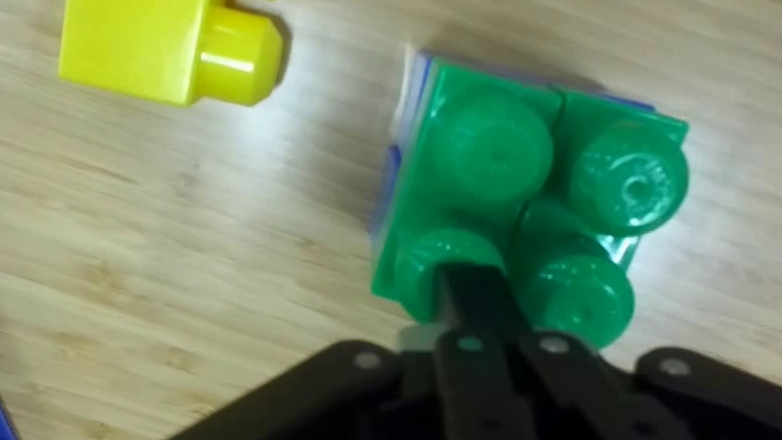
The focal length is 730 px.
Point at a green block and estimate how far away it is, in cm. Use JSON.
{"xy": [543, 169], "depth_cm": 16.1}
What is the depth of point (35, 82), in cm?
23.6
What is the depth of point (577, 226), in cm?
17.7
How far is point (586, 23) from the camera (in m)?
0.227
